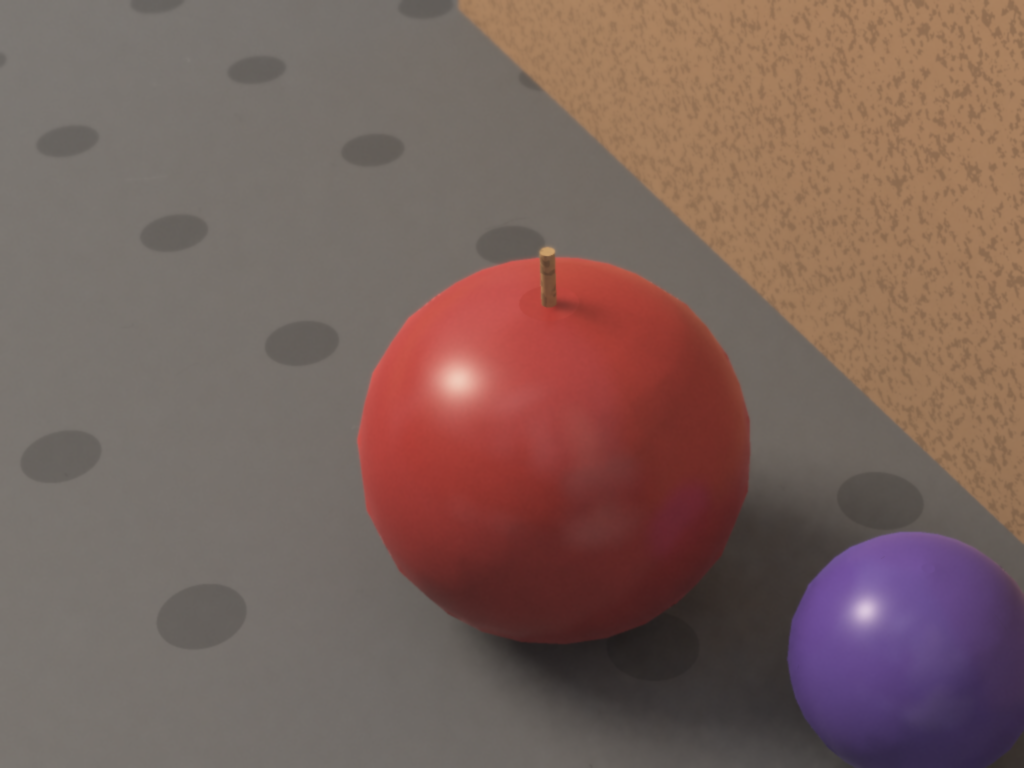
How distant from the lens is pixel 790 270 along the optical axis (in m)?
0.364

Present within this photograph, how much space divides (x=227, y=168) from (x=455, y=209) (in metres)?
0.064

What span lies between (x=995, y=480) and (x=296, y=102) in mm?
228

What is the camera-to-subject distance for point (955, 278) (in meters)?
0.309

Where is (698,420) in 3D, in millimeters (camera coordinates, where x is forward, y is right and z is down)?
(269, 30, 6)

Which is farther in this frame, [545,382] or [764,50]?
[764,50]

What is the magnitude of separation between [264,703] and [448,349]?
7.2cm

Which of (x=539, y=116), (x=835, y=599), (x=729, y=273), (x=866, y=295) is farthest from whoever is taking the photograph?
(x=539, y=116)

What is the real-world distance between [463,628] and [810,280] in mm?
112

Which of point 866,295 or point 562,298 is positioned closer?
point 562,298

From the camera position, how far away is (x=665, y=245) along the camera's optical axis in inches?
15.64

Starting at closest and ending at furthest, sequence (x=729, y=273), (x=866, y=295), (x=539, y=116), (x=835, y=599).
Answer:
1. (x=835, y=599)
2. (x=866, y=295)
3. (x=729, y=273)
4. (x=539, y=116)

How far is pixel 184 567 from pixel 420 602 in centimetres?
4.7

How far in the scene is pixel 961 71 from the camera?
28.8cm

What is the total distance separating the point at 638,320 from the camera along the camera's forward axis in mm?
273

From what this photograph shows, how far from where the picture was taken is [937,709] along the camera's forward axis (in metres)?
0.249

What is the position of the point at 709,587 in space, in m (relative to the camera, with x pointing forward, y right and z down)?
(0.310, 0.036, 0.038)

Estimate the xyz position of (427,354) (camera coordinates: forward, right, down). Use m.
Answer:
(0.274, -0.014, -0.005)

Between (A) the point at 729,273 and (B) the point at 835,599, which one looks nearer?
(B) the point at 835,599

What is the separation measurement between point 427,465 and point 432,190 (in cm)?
16.6

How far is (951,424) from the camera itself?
0.325 metres

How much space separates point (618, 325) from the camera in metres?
0.271

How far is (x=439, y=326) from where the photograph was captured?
0.909 ft
